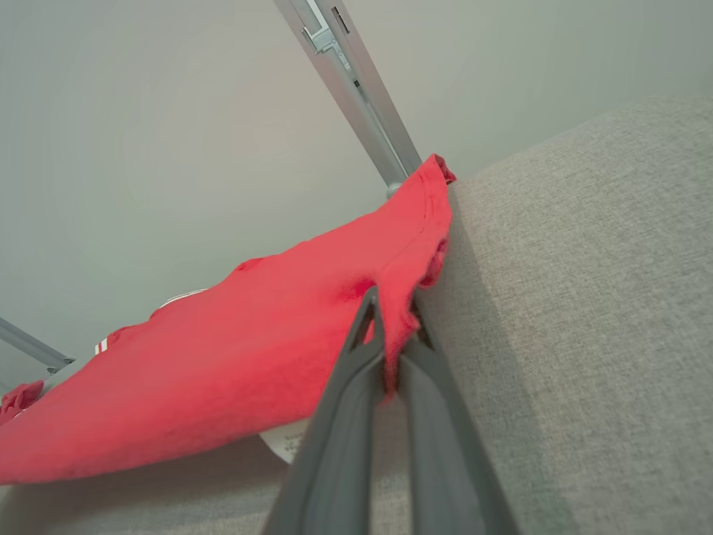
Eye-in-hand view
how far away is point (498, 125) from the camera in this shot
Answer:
The depth is 0.503 m.
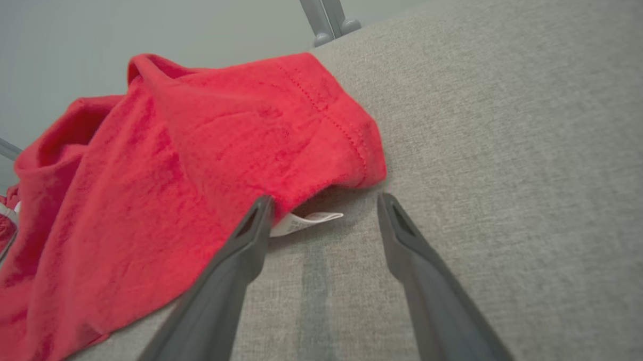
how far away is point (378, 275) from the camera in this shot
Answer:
The depth is 0.111 m.
